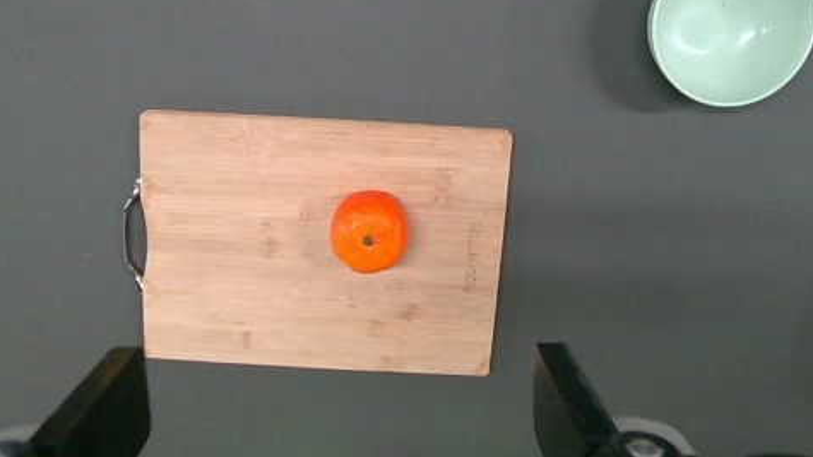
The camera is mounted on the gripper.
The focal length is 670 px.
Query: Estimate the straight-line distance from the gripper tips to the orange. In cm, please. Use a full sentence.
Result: The orange is located 38.7 centimeters from the end effector's fingertips.
